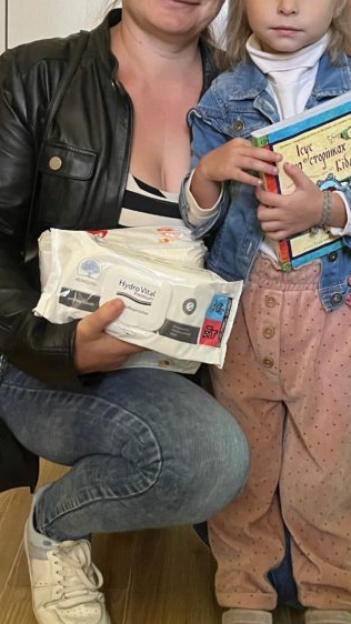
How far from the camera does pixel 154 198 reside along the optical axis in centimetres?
120

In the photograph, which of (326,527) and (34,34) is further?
(34,34)

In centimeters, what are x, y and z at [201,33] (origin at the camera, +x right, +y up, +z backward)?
(4, 45, -128)

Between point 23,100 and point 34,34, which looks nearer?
point 23,100

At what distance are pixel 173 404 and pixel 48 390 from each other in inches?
7.8

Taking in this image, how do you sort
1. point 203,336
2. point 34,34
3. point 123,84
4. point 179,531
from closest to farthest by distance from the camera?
1. point 203,336
2. point 123,84
3. point 179,531
4. point 34,34

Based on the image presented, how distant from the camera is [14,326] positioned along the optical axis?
3.57ft

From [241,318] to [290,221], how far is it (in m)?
0.20

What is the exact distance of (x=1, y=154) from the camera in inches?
46.4

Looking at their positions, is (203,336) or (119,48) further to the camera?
(119,48)

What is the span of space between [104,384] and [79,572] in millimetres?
299

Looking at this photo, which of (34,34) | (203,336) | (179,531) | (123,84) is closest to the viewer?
(203,336)

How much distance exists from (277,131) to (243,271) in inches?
8.6

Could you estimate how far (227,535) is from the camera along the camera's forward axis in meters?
1.25

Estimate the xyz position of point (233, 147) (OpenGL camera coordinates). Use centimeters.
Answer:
(8, 22, -104)

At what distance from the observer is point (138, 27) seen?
1.23 meters

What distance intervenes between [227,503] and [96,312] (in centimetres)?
36

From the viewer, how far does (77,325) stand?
3.36ft

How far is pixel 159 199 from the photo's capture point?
1.20 meters

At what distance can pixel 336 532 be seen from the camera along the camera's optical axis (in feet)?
3.95

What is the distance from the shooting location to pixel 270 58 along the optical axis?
1116mm

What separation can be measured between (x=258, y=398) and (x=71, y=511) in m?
0.32

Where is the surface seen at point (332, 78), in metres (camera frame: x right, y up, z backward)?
(0.23, 0.34, -1.12)
